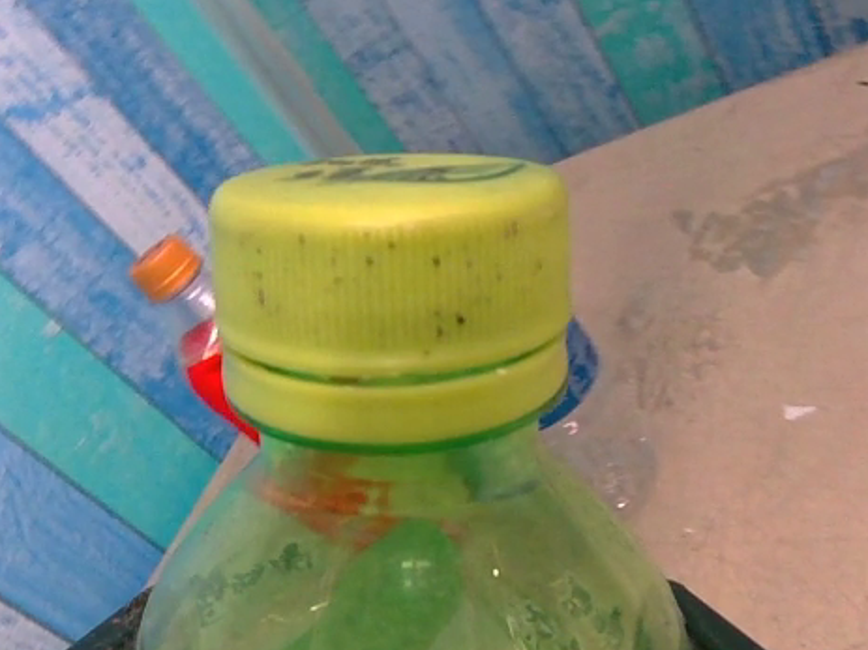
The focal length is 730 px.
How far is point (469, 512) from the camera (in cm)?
6.7
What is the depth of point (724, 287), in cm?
42.8
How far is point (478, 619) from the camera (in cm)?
6.3
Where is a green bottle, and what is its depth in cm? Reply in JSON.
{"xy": [409, 624], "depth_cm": 6.2}
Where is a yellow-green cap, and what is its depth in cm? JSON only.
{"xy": [389, 283], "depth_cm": 5.6}
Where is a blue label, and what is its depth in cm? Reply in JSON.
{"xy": [583, 358], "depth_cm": 31.8}
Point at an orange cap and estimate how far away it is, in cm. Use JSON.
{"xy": [164, 272], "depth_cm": 32.6}
